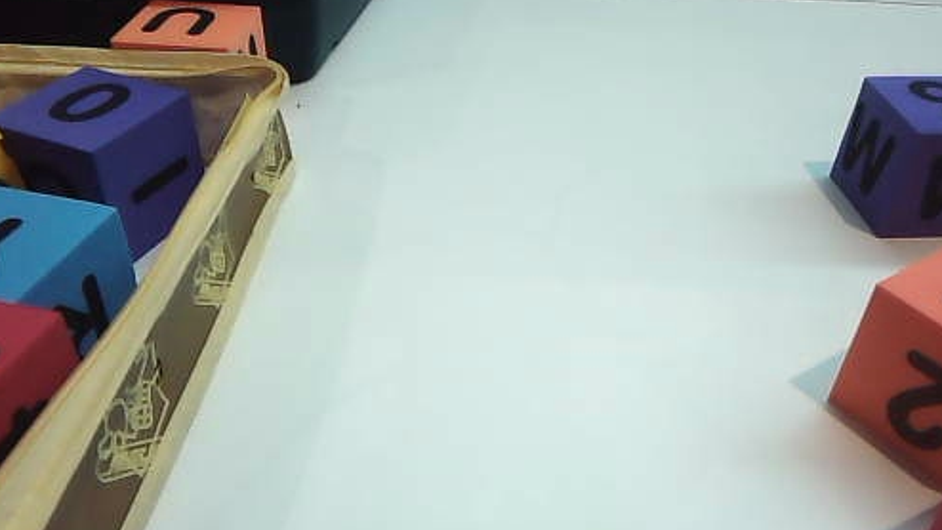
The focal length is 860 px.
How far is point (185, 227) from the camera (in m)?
0.272
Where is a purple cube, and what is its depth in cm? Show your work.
Position in the image: (931, 157)
Edges: (934, 77), (934, 235)
Apparent size = 235 - 77 = 158 px
Actual size ≈ 6.7 cm
Distance = focal length · actual size / apparent size = 860 · 6.7 / 158 = 36.5 cm
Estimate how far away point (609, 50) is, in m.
0.509
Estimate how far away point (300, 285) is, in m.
0.327
